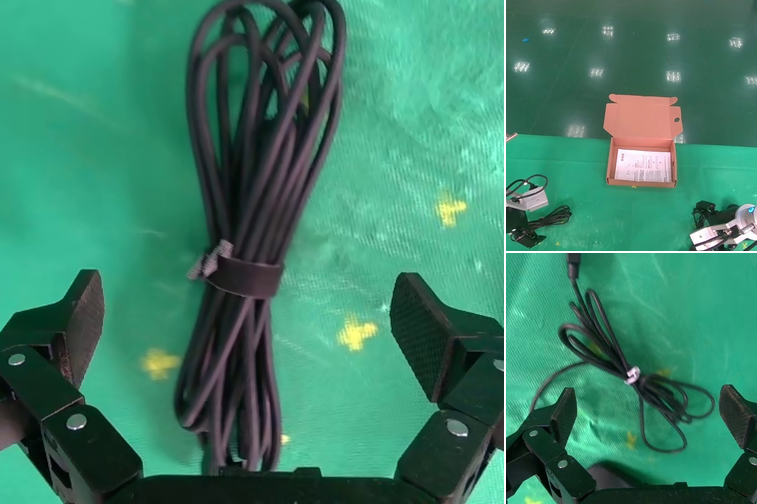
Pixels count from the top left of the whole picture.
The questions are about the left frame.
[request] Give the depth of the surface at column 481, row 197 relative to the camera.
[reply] approx. 18.1 cm
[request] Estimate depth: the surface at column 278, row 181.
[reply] approx. 16.0 cm
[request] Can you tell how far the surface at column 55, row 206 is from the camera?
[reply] approx. 17.9 cm
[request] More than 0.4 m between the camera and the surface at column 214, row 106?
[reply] no
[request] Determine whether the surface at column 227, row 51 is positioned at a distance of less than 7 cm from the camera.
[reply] no
